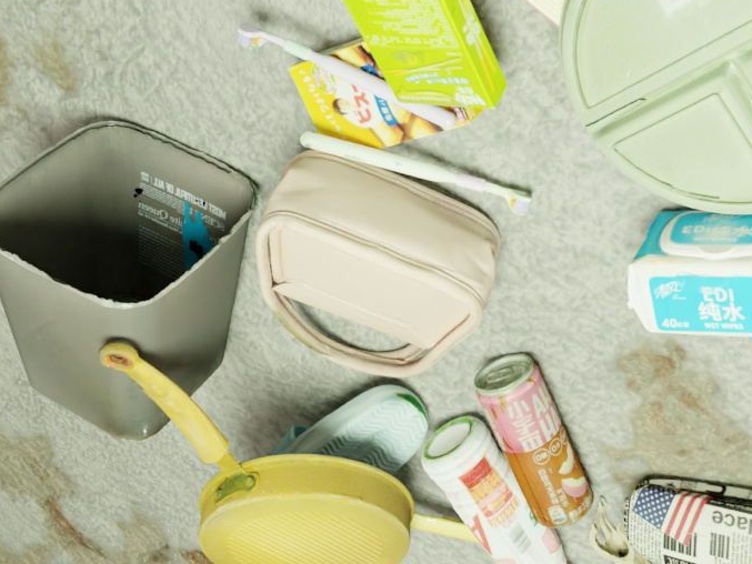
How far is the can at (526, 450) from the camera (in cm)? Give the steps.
Edges: (498, 356), (571, 523)
Real size: about 15.8 cm
Size in the image = sqrt((571 - 498)^2 + (523 - 356)^2) = 182 px
Focal length: about 1020 px
Distance = focal length * real size / size in the image = 1020 * 15.8 / 182 = 88.5 cm
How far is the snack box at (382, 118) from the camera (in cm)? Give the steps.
Edges: (289, 68), (478, 113)
Real size: about 15.4 cm
Size in the image = sqrt((478 - 289)^2 + (113 - 68)^2) = 194 px
Distance = focal length * real size / size in the image = 1020 * 15.4 / 194 = 81.0 cm
